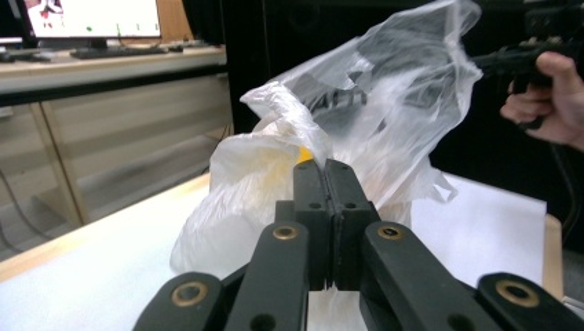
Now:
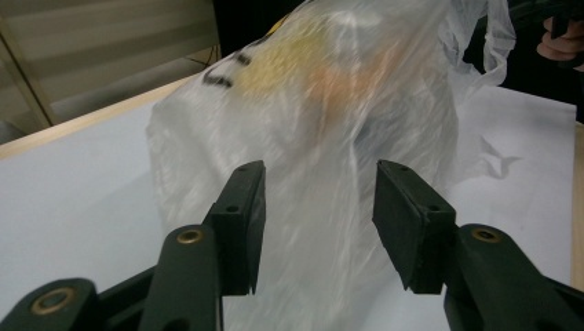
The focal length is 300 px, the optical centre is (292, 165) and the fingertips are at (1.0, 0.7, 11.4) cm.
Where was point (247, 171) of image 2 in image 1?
[272, 305]
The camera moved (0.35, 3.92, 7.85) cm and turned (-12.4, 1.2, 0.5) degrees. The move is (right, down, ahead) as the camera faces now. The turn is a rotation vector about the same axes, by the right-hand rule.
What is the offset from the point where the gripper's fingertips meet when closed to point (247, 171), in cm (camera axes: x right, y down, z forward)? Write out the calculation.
In image 1: (272, 305)
Lens distortion: small
Corrected for the turn = (272, 305) rotated by (12.4, -1.2, -0.5) degrees = (268, 232)
Shift in y = 232 - 171 = 61 px
Pixels from centre = 232 - 165 = 67 px
Depth = (focal length * move down - pixels from centre * move ahead) / shift = (300 * 3.92 - 67 * 7.85) / 61 = (1176 - 525.95) / 61 = 650.05 / 61 = 10.7 cm
Right of the camera = (x - centre x) * depth / focal length = (247 - 292) * 10.7 / 300 = -1.6 cm
Down from the camera = (y - centre y) * depth / focal length = (171 - 165) * 10.7 / 300 = 0.2 cm
From the fingertips = (right, down, depth) - fingertips = (-1.6, 0.2, 10.7) - (1.0, 0.7, 11.4) = (-2.6, -0.5, -0.7) cm
Would the fingertips close on that exact spot? maybe
